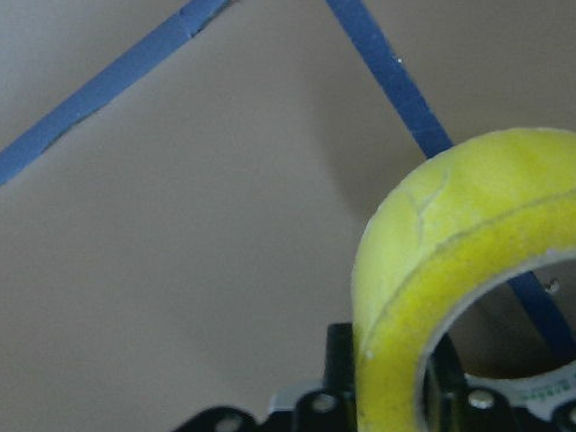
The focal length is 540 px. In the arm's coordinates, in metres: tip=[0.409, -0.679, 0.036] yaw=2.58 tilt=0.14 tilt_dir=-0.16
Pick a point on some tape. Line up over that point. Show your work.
Tape: at (514, 201)
Where the gripper would land: (385, 357)
Offset right in the image ≈ 0.032 m
Offset up in the image ≈ 0.054 m
Image right, in the arm's axes = (cos(yaw), sin(yaw)) = (cos(2.58), sin(2.58)) = (-0.846, 0.533)
Image up, in the arm's axes = (-sin(yaw), cos(yaw)) = (-0.533, -0.846)
Move = offset right × image right + offset up × image up = 0.032 × (-0.846, 0.533) + 0.054 × (-0.533, -0.846) = (-0.056, -0.029) m
New position = tip + move = (0.409, -0.679) + (-0.056, -0.029) = (0.353, -0.708) m
Distance to move = √((-0.056)² + (-0.029)²) = 0.063 m
Lined up already (within 0.02 m)? 0.063 ≥ 0.02, so no
